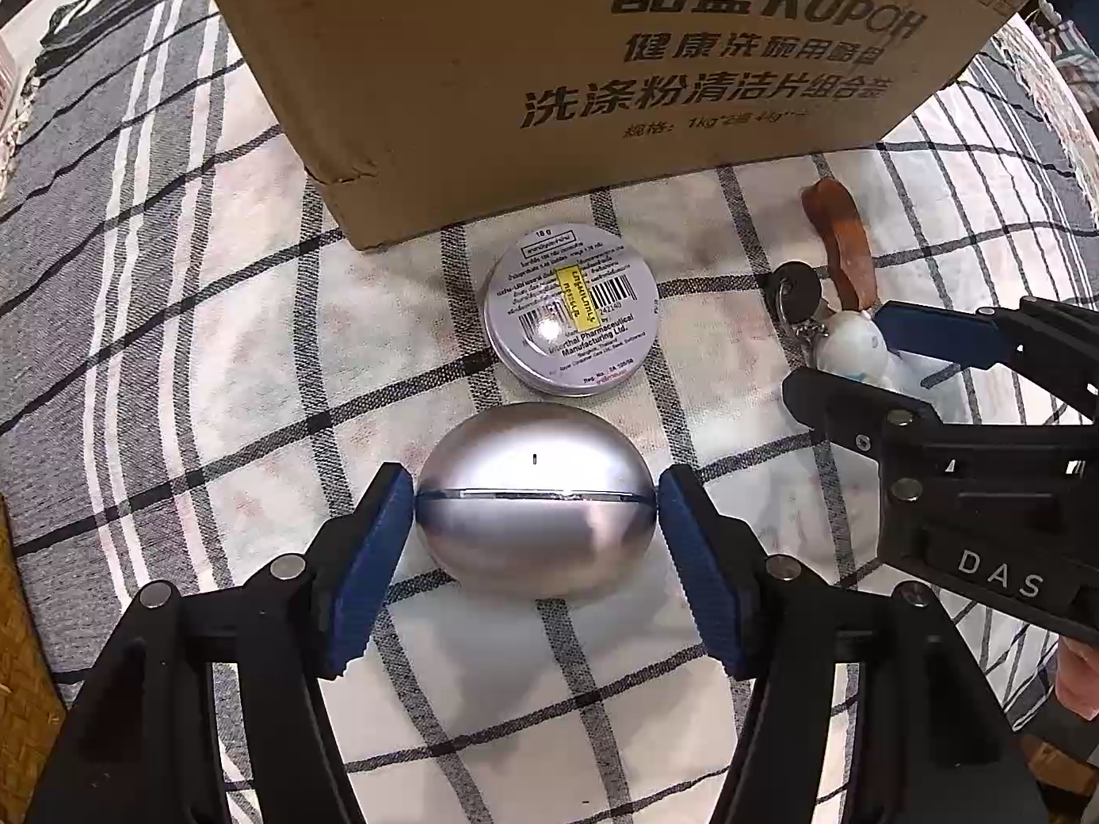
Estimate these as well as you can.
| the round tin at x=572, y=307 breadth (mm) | 48 |
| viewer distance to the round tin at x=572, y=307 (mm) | 132 |
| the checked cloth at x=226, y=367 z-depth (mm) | 138 |
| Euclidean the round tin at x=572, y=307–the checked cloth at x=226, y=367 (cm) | 11.4 |
